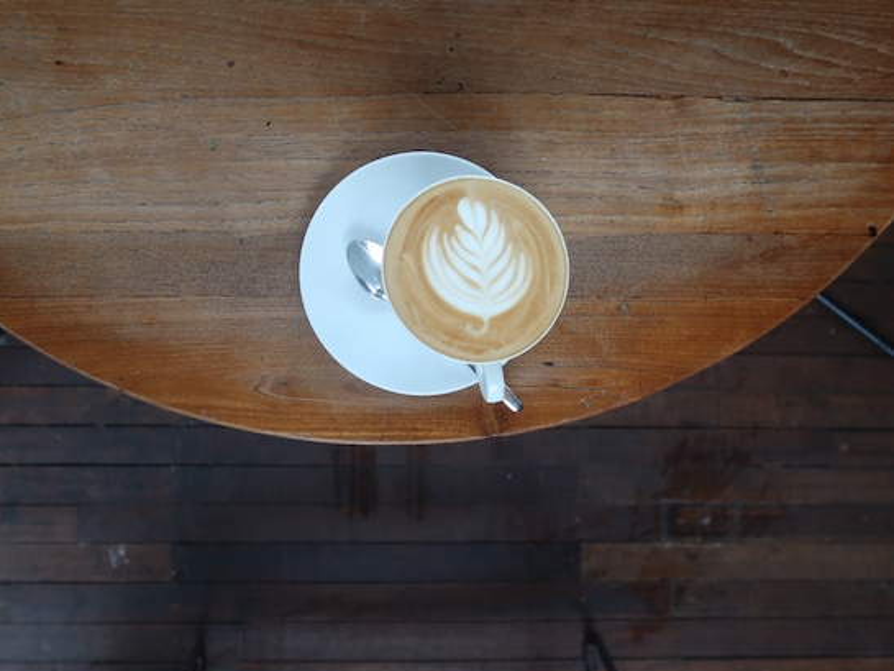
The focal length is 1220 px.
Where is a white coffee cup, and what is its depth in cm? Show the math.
Location: (476, 273)
Edges: (450, 179), (504, 397)
Apparent span = sqrt((504 - 450)^2 + (397 - 179)^2) = 225 px
Physical span ≈ 12.2 cm
Distance = focal length * physical span / apparent span = 1220 * 12.2 / 225 = 66.2 cm
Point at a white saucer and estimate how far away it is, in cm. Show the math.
Location: (351, 304)
Edges: (369, 163), (378, 386)
Apparent span = sqrt((378 - 369)^2 + (386 - 163)^2) = 223 px
Physical span ≈ 13.2 cm
Distance = focal length * physical span / apparent span = 1220 * 13.2 / 223 = 72.2 cm
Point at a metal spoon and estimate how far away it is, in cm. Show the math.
Location: (374, 287)
Edges: (348, 246), (520, 410)
Apparent span = sqrt((520 - 348)^2 + (410 - 246)^2) = 238 px
Physical span ≈ 13.8 cm
Distance = focal length * physical span / apparent span = 1220 * 13.8 / 238 = 70.7 cm
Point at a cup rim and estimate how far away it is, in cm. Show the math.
Location: (556, 233)
Edges: (422, 189), (550, 332)
Apparent span = sqrt((550 - 422)^2 + (332 - 189)^2) = 192 px
Physical span ≈ 10.4 cm
Distance = focal length * physical span / apparent span = 1220 * 10.4 / 192 = 66.1 cm
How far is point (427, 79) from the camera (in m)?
0.741
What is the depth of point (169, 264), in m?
0.735
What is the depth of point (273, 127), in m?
0.734
